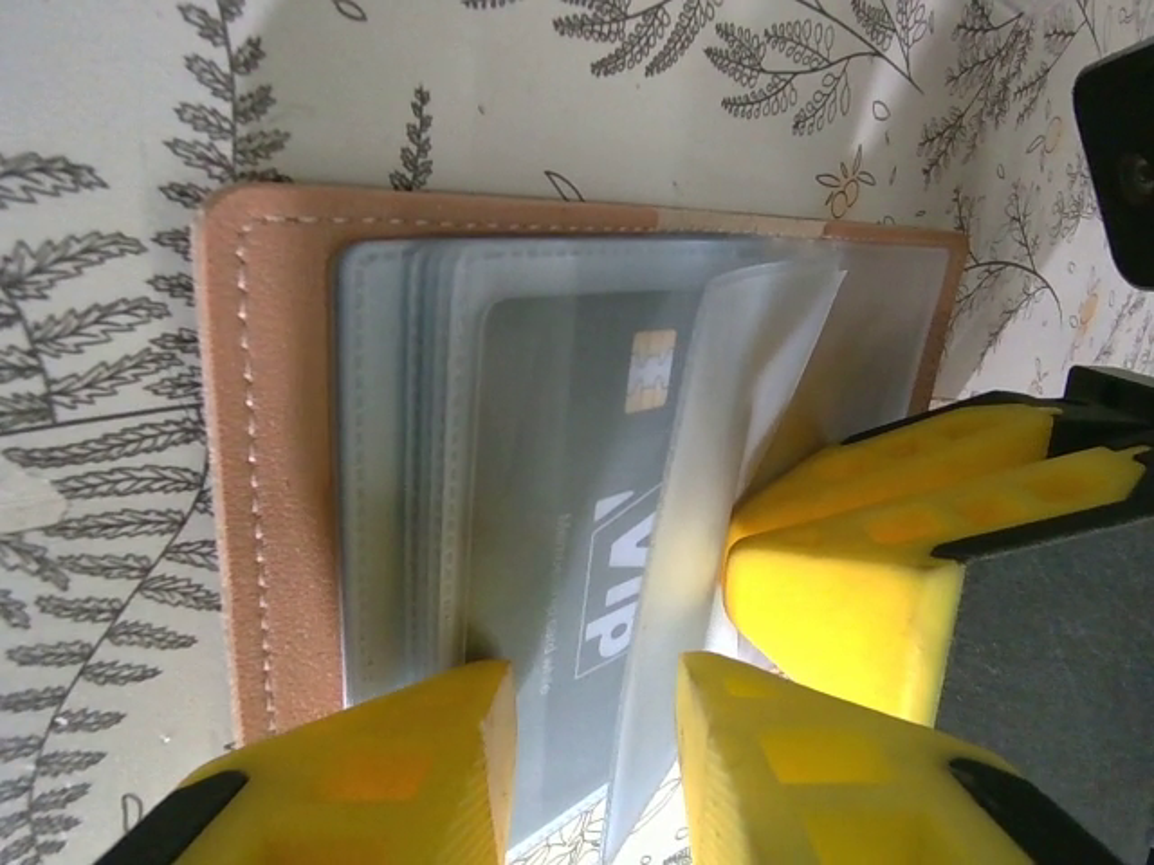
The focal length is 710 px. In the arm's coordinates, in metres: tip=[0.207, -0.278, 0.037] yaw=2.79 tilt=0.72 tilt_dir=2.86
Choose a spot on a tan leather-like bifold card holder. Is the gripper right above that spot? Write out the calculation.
Tan leather-like bifold card holder: at (271, 451)
Spot straight below the gripper: (538, 643)
Error right in the image ≈ -0.029 m
Error up in the image ≈ 0.039 m
Image right, in the arm's axes = (cos(yaw), sin(yaw)) = (cos(2.79), sin(2.79)) = (-0.939, 0.344)
Image up, in the arm's axes = (-sin(yaw), cos(yaw)) = (-0.344, -0.939)
Move = error right * image right + error up * image up = -0.029 * (-0.939, 0.344) + 0.039 * (-0.344, -0.939) = (0.014, -0.047) m
New position = tip + move = (0.207, -0.278) + (0.014, -0.047) = (0.221, -0.325) m
Length of the move = sqrt(0.014^2 + (-0.047)^2) = 0.049 m
Lined up (within 0.02 m)? 0.049 >= 0.02, so no
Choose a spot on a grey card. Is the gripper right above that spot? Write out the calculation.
Grey card: at (577, 451)
Spot straight below the gripper: (538, 643)
Error right in the image ≈ 0.007 m
Error up in the image ≈ 0.029 m
Image right, in the arm's axes = (cos(yaw), sin(yaw)) = (cos(2.79), sin(2.79)) = (-0.939, 0.344)
Image up, in the arm's axes = (-sin(yaw), cos(yaw)) = (-0.344, -0.939)
Move = error right * image right + error up * image up = 0.007 * (-0.939, 0.344) + 0.029 * (-0.344, -0.939) = (-0.017, -0.025) m
New position = tip + move = (0.207, -0.278) + (-0.017, -0.025) = (0.190, -0.303) m
Length of the move = sqrt((-0.017)^2 + (-0.025)^2) = 0.030 m
Lined up (within 0.02 m)? 0.030 >= 0.02, so no
